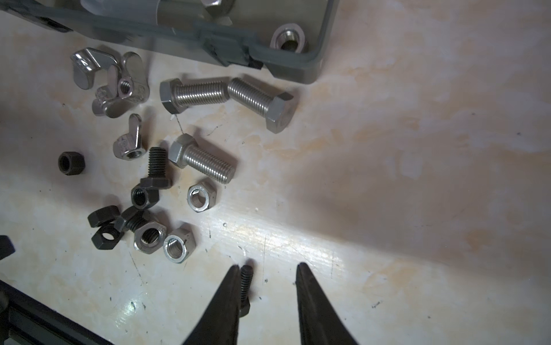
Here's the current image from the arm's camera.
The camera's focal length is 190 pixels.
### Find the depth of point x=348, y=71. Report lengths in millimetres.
about 137 millimetres

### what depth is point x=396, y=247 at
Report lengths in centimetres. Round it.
about 14 centimetres

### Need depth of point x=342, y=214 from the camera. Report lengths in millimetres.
about 143 millimetres

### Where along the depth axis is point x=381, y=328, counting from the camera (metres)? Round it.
about 0.14 metres

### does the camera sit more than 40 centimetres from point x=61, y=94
no

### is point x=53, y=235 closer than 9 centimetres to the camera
no

